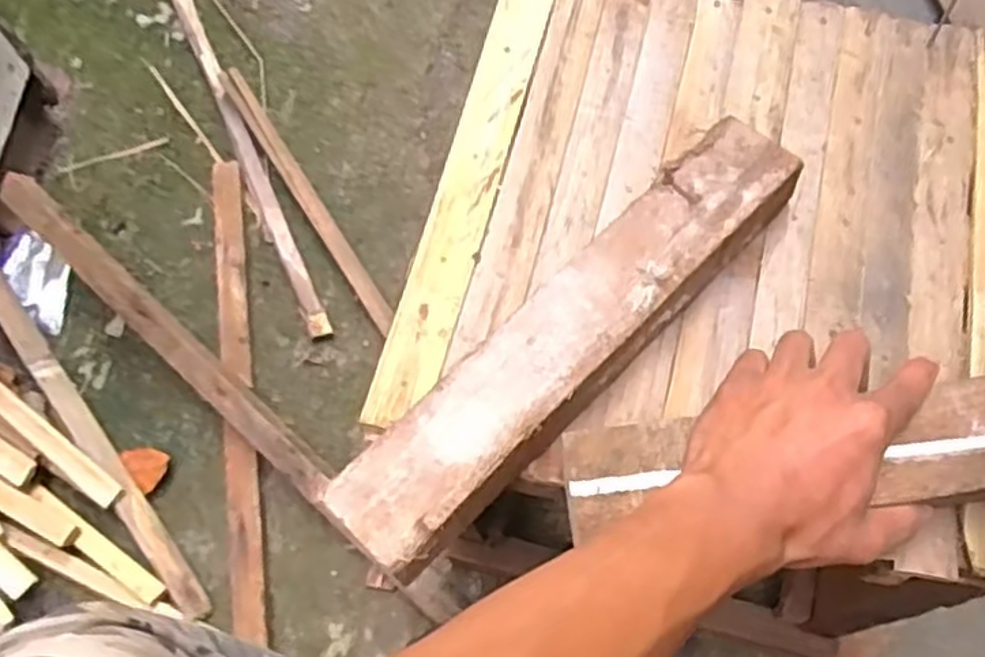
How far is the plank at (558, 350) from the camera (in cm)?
45.5
